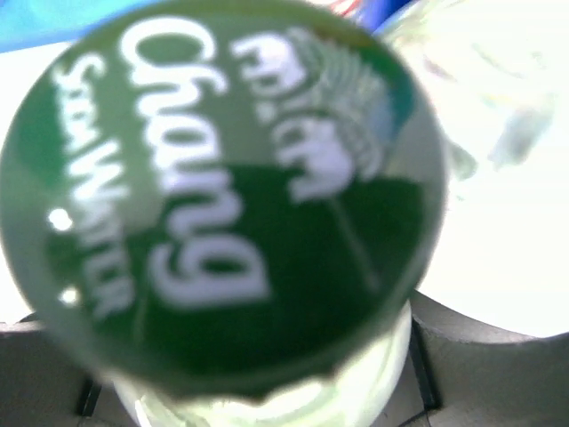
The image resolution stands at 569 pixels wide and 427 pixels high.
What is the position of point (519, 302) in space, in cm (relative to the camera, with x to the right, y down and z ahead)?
(13.2, 4.9, 19.2)

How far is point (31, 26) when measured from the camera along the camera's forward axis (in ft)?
0.776

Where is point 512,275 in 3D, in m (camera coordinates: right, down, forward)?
(0.131, 0.034, 0.196)

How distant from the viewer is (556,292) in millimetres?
194

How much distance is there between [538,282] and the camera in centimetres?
19.5

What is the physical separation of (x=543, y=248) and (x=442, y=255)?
6.0 cm

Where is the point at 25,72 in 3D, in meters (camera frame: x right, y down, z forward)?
(-0.177, -0.098, 0.236)

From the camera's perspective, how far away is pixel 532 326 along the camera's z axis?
0.189 m

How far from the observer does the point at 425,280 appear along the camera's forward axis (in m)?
0.197

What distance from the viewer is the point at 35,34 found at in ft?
0.772

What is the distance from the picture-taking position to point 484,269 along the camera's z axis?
19.7 cm

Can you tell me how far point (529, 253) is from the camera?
0.200 meters

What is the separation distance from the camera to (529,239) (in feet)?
0.663
